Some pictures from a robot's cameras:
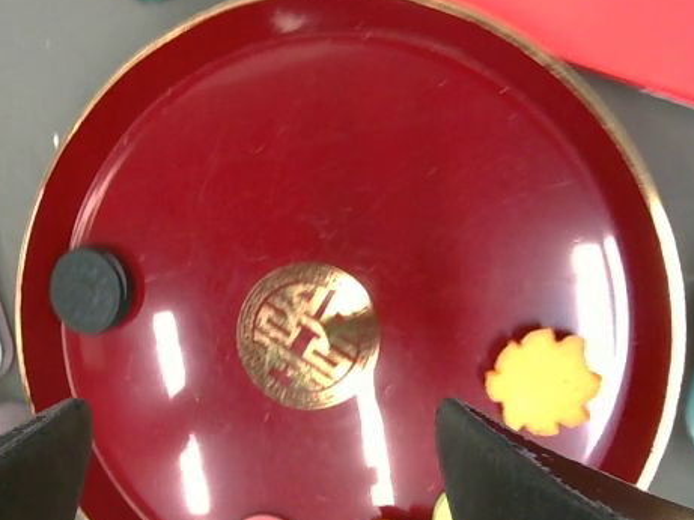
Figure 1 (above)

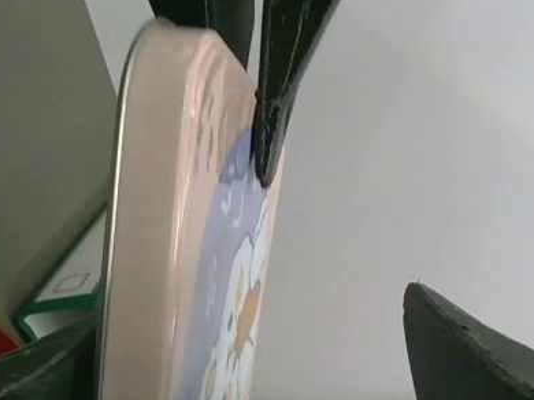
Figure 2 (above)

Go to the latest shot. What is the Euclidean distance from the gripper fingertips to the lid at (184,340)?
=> 5.6cm
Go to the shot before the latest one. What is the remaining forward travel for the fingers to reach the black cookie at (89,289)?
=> 13.1cm
